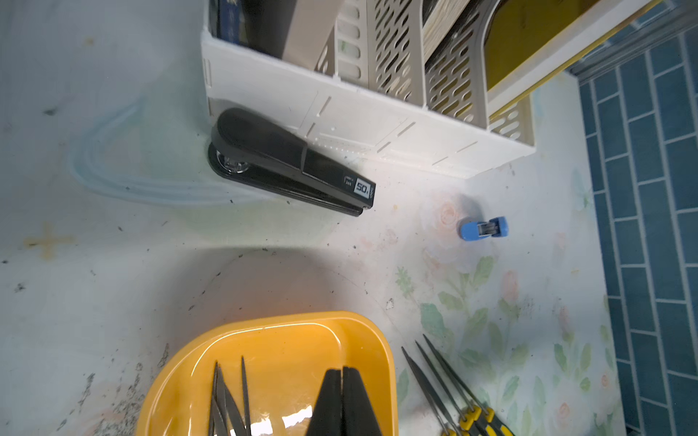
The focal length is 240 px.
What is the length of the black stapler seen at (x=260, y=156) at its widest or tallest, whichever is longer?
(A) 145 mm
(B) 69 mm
(A)
